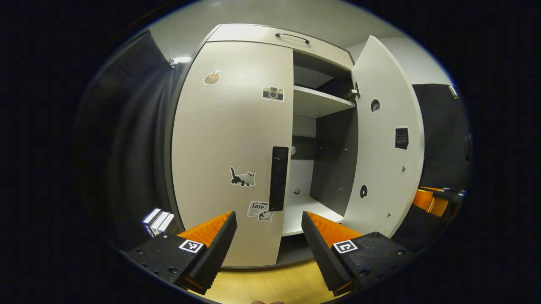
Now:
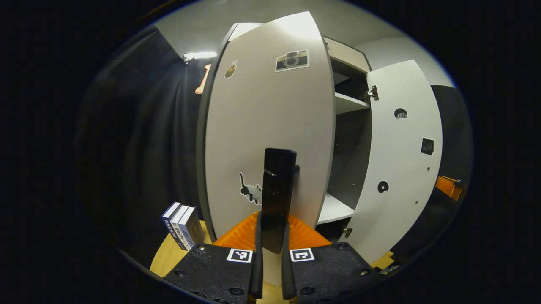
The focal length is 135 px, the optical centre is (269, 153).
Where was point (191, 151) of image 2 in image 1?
hidden
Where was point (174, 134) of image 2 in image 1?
[158, 136]
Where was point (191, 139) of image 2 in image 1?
hidden
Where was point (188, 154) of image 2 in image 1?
hidden
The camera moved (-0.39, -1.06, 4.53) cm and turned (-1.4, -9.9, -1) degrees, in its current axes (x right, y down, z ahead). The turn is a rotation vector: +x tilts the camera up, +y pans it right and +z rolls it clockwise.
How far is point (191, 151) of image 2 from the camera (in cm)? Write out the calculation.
In image 1: hidden, so can't triangulate
Estimated depth ~ 38.3 cm
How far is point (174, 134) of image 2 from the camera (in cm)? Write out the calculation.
In image 1: (158, 136)
Lens distortion: too large to triangulate
Estimated depth ~ 35.7 cm
